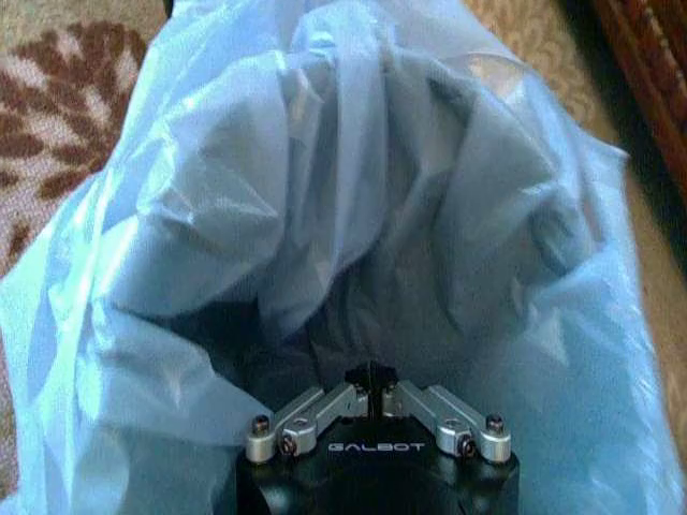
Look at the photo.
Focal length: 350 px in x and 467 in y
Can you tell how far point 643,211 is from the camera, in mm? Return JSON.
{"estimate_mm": 625}
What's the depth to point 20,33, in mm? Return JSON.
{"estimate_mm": 315}
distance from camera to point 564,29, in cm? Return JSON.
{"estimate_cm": 62.1}
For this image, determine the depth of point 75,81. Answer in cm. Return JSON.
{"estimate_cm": 32.1}
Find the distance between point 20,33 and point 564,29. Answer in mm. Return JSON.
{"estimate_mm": 764}
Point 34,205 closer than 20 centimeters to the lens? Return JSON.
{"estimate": false}
